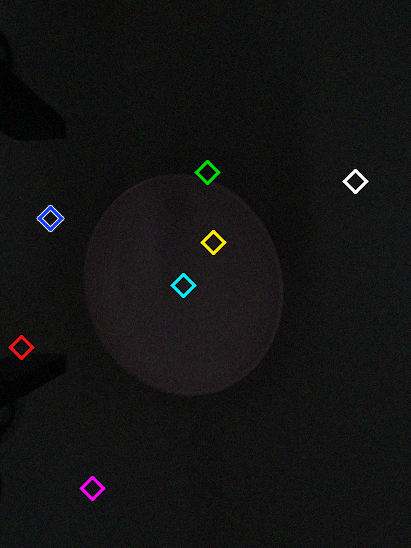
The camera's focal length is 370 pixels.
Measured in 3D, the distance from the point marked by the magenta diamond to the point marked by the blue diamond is 317 mm.
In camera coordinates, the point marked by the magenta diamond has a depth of 430 mm.
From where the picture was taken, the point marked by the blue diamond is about 404 mm away.
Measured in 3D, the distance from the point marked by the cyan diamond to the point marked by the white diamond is 171 mm.
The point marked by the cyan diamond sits 350 mm from the camera.
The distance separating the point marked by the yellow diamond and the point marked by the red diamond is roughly 286 mm.
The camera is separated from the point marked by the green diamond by 328 mm.
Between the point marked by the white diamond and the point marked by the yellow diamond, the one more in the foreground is the point marked by the white diamond.
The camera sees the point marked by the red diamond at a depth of 447 mm.
